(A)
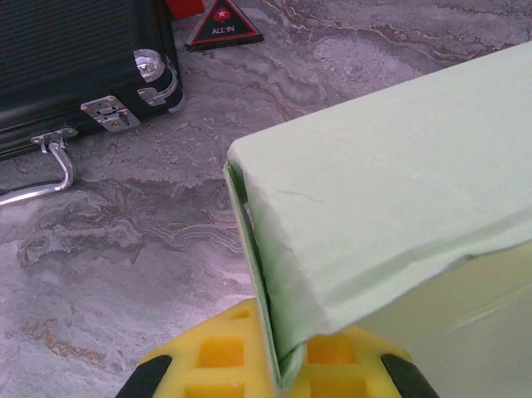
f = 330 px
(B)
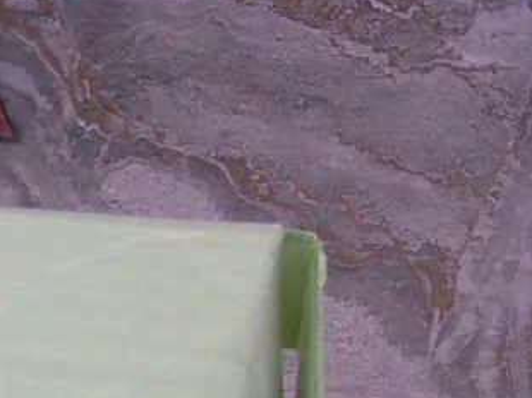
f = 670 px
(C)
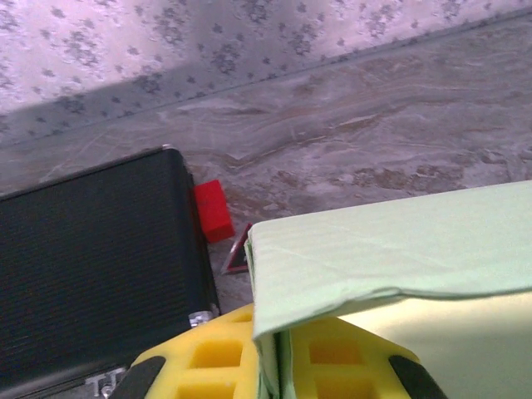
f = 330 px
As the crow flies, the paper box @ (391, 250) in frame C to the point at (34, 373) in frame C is 298mm.
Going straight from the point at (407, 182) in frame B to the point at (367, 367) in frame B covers 86mm.
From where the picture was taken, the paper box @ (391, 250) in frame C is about 68mm away.
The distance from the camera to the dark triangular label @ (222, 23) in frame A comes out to 285mm.
